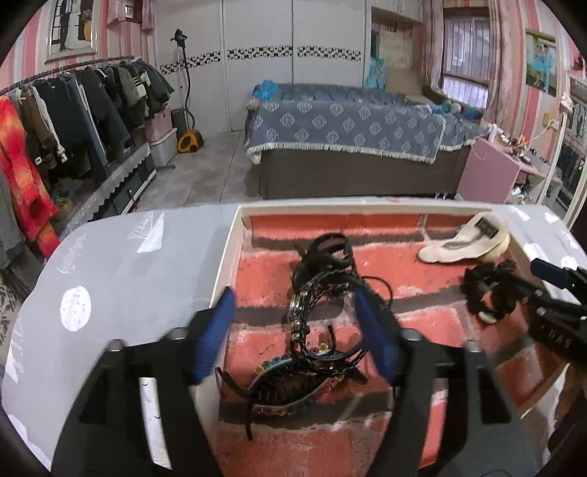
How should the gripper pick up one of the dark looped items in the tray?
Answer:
Close gently on one part of it and lift slowly, so it doesn't drag along the items it's touching.
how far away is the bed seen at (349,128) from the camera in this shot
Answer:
Looking through the camera, the bed seen at (349,128) is about 1217 millimeters away.
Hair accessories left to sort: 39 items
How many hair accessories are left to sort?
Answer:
There are 39 items left to sort.
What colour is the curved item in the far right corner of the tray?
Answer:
It is a pale beige or cream colour.
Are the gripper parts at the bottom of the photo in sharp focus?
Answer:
No, they are blurry.
